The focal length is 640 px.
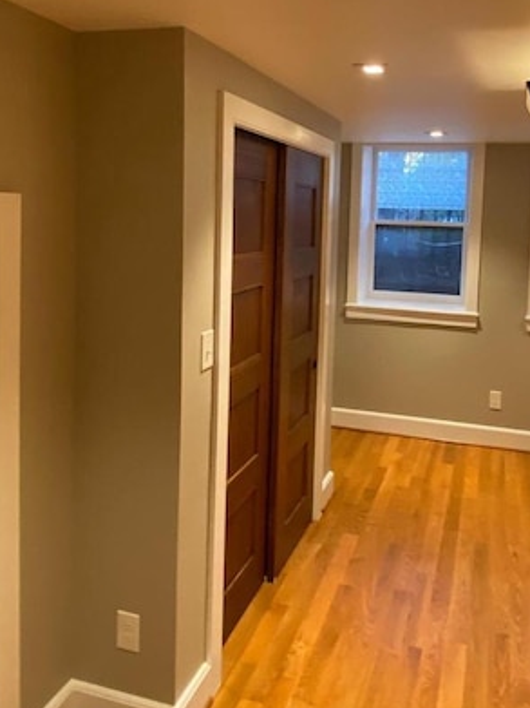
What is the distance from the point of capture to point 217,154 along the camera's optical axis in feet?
6.63

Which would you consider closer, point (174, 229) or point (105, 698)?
point (174, 229)

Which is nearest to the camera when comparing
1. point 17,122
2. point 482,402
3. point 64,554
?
point 17,122

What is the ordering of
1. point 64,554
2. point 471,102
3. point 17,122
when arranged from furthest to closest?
point 471,102 > point 64,554 > point 17,122

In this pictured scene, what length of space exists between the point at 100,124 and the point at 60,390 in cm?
83

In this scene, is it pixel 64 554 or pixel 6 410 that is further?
pixel 64 554

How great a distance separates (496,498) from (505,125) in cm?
226

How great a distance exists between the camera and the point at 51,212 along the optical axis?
6.36 feet

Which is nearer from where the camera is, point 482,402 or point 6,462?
point 6,462

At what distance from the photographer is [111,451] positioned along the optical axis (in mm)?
2158

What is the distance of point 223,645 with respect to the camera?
2690 millimetres

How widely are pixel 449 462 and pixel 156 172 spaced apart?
10.8ft

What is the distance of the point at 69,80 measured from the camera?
1910mm

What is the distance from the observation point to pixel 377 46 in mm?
1868

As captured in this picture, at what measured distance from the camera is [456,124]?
349 centimetres

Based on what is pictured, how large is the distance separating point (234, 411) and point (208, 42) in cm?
138

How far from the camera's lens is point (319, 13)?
1588 mm

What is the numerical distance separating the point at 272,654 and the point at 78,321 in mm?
1544

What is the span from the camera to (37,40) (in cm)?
178

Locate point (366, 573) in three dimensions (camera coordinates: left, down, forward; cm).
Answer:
(-51, 102, 325)

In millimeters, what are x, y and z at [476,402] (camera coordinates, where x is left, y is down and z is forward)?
(-1584, 325, 4661)

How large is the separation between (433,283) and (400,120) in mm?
1611

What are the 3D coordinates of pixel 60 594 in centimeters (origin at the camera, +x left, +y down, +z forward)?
(64, 74, 228)
